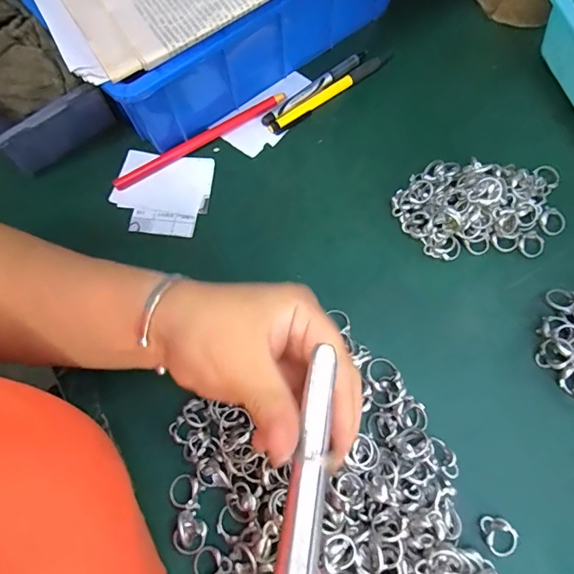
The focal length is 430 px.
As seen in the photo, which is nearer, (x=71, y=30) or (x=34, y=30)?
(x=71, y=30)

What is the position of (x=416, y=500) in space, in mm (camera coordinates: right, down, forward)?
(81, 134, 270)

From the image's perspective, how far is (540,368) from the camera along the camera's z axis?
311 mm

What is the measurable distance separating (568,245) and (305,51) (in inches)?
10.97

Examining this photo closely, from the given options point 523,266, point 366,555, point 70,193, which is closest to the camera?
point 366,555

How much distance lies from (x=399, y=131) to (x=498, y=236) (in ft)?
0.411

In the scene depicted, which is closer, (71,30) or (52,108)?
(71,30)

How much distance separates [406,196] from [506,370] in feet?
0.498

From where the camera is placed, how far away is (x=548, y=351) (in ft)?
1.022

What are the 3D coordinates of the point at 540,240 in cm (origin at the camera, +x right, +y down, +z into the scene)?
(20.0, -3.7, 33.9)

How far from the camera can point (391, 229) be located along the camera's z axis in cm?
34.8

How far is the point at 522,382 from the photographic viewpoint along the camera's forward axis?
0.311m

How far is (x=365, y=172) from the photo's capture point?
0.368m

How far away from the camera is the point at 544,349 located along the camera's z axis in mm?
310

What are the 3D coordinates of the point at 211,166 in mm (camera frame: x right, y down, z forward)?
(-66, -105, 378)

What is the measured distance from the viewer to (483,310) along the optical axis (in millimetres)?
329

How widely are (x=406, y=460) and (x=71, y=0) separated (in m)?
0.403

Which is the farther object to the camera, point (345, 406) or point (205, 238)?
point (205, 238)

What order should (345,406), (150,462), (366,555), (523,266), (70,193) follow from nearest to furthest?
(345,406) → (366,555) → (150,462) → (523,266) → (70,193)

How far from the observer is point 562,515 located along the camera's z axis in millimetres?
282

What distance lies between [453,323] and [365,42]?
275 mm

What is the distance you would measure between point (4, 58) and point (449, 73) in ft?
1.254

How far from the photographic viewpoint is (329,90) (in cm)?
39.2
